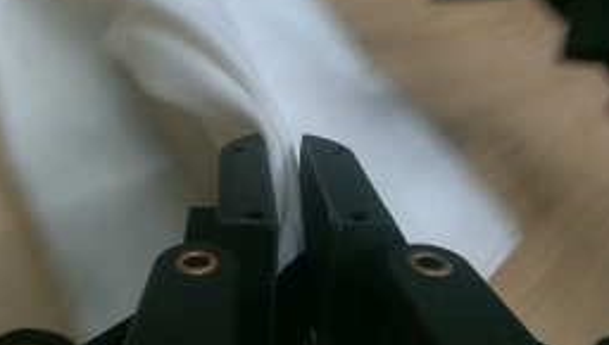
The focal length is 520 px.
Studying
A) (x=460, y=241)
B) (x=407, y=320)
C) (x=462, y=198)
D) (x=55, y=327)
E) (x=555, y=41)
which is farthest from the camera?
(x=555, y=41)

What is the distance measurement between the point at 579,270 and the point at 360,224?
0.833ft

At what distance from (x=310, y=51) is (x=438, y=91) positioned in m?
0.096

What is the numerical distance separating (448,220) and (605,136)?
0.247m

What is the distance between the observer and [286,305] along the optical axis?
0.088m

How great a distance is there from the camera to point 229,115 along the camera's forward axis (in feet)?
0.421

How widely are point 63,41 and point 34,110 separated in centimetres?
3.1

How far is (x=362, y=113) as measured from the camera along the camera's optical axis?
25.2 centimetres

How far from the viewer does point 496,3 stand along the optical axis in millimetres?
458

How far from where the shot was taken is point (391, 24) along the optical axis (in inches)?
12.70

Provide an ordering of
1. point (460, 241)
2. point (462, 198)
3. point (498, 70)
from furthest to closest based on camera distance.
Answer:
point (498, 70)
point (462, 198)
point (460, 241)

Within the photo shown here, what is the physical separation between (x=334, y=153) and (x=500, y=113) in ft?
0.888

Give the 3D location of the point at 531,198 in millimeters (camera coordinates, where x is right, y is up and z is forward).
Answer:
(123, -14, 304)

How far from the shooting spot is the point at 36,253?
5.09 inches

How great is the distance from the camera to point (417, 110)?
0.284 m

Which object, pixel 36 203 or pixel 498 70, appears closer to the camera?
pixel 36 203

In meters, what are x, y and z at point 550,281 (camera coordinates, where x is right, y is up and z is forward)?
(0.116, -0.051, 0.268)

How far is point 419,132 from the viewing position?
273 mm

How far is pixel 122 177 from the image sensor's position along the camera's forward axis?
152 mm

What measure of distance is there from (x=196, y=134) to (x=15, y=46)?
6.4cm

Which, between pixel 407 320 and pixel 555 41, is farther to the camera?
pixel 555 41

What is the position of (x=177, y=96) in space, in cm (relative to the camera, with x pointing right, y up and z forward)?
(-3.5, 2.1, 13.9)

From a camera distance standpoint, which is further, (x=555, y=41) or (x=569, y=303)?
(x=555, y=41)
